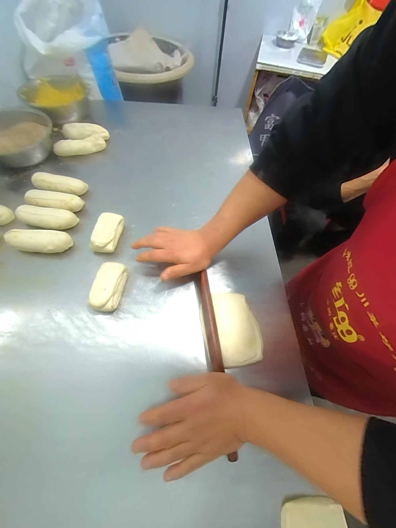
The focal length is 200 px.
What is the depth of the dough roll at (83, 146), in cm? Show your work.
Edges: (53, 150), (106, 144)
Actual size ~ 15.7 cm
Size in the image = sqrt((106 - 53)**2 + (150 - 144)**2) = 53 px
Distance = focal length * actual size / size in the image = 200 * 15.7 / 53 = 59.2 cm
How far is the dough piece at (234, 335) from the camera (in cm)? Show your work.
Edges: (232, 292), (245, 366)
Actual size ~ 14.3 cm
Size in the image = sqrt((245 - 232)**2 + (366 - 292)**2) = 75 px
Distance = focal length * actual size / size in the image = 200 * 14.3 / 75 = 38.1 cm
